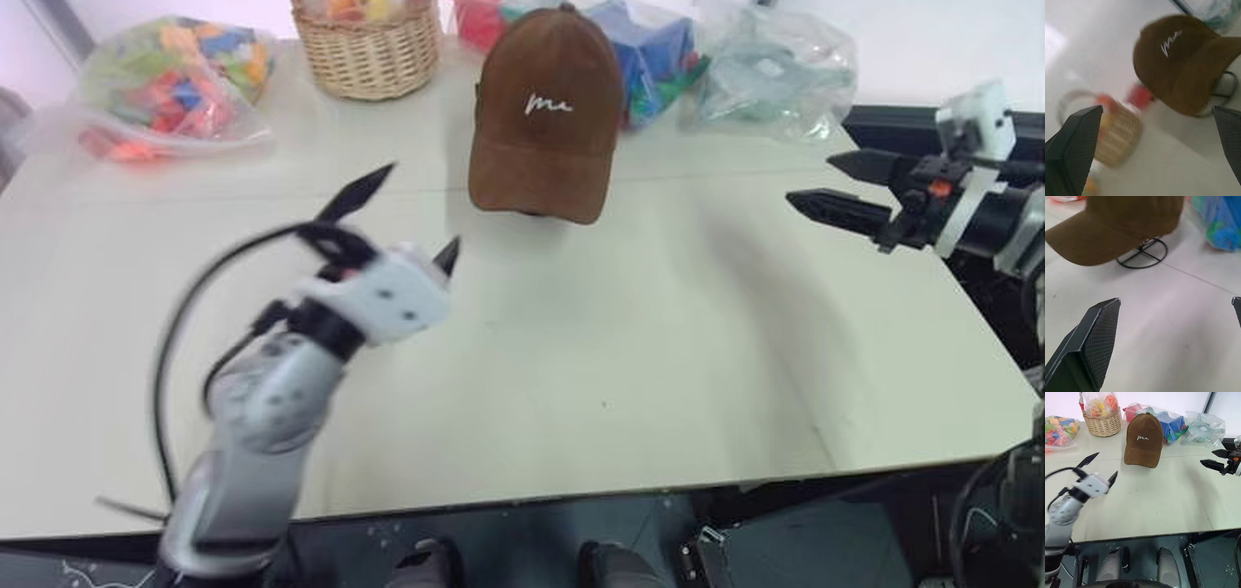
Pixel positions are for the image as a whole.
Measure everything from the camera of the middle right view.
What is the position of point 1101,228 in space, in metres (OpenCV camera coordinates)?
(-0.061, -0.097, 0.241)

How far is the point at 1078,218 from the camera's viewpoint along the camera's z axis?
0.246 m

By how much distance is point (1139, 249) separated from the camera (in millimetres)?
378

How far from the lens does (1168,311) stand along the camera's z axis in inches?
10.26

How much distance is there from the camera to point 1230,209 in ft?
0.964

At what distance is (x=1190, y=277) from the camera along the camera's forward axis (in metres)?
0.310

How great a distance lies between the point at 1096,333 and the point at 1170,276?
0.265m

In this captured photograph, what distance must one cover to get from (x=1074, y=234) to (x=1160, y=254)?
0.183m

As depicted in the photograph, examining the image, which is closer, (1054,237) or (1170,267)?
(1054,237)

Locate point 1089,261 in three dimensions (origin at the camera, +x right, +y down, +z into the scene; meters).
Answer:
(-0.078, -0.049, 0.243)

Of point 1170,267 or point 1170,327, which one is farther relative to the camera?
point 1170,267

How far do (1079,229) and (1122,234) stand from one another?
0.063 meters

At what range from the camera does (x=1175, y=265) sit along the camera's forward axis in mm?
335

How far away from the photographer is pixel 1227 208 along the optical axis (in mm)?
294

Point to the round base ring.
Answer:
[1142,253]

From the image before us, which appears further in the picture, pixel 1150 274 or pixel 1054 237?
pixel 1150 274

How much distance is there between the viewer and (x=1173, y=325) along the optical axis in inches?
9.44

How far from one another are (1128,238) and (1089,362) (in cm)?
21.6
